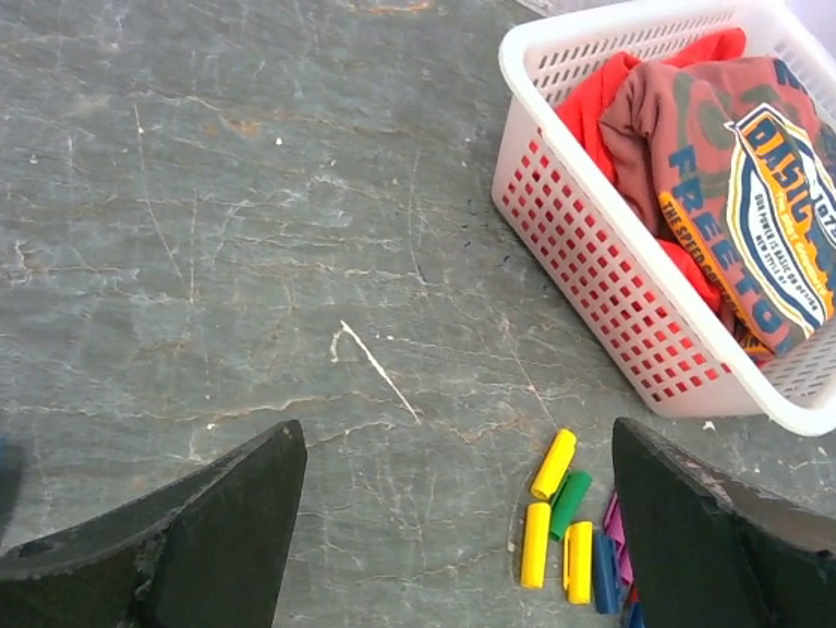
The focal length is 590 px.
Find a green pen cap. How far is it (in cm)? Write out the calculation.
Location: (568, 498)
Edge pixels: (550, 534), (581, 471)
Apparent size = √((581 - 550)² + (534 - 471)²) = 70 px
Real size ≈ 4.0 cm
Depth = focal length × real size / apparent size = 590 × 4.0 / 70 = 33.7 cm
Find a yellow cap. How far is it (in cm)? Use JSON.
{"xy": [558, 457], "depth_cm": 32.5}
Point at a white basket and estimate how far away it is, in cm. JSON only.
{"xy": [652, 321], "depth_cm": 31.8}
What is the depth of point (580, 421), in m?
0.35
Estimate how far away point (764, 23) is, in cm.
47.7
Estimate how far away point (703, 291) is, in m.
0.34
